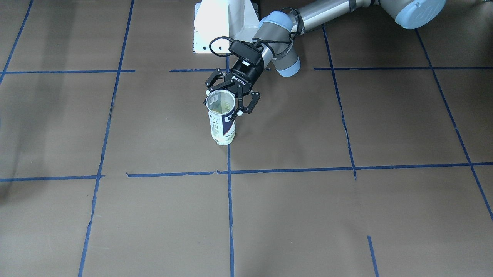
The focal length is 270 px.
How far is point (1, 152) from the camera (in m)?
0.820
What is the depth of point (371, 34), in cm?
110.8
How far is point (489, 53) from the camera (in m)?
1.089
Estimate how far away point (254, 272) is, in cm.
72.1
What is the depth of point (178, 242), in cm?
74.8
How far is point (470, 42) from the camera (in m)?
1.123
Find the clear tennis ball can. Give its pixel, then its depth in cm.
(220, 103), 76.4 cm
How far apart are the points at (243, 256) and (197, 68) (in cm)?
66.5
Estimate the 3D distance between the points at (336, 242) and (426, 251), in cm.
25.8
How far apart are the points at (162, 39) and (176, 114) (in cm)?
35.2
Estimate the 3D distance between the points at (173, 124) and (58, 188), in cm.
38.1
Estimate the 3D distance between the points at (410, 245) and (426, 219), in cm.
10.3
